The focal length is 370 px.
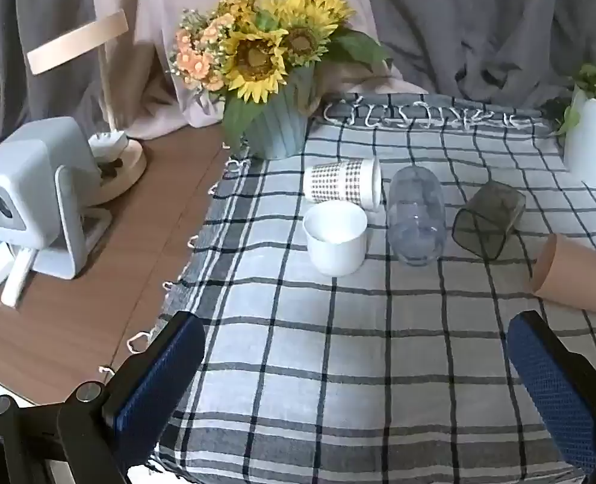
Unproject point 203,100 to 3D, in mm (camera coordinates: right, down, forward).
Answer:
(-205, -287, 715)

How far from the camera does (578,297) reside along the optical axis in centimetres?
30.8

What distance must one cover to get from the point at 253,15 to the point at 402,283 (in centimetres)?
37.4

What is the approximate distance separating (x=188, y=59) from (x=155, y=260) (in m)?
0.262

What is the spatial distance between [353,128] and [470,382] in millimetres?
493

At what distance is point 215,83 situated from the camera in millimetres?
434

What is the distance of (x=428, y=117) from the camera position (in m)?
0.628

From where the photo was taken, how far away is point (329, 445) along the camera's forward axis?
28.5cm

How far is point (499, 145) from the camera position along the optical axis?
57.6 centimetres

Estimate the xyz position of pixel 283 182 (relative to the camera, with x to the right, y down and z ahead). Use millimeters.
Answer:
(-22, -88, 552)

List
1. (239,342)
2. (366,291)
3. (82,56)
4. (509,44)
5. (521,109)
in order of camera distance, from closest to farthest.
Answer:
1. (239,342)
2. (366,291)
3. (509,44)
4. (521,109)
5. (82,56)

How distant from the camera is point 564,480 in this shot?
0.236 meters

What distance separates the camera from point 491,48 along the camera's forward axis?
52.7cm

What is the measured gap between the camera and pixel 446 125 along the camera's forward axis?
628 mm

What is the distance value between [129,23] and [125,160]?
0.949 feet

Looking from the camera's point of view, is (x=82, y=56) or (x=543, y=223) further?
(x=82, y=56)

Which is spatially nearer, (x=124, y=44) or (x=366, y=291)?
(x=366, y=291)

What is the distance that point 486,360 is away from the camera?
0.316 meters

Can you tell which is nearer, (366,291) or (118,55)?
(366,291)

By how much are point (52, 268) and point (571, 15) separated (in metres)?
0.962

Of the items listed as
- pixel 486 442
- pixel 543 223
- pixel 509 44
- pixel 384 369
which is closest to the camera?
pixel 486 442

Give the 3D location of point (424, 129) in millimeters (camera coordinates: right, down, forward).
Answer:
(231, -208, 631)

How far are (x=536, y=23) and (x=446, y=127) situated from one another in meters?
0.263
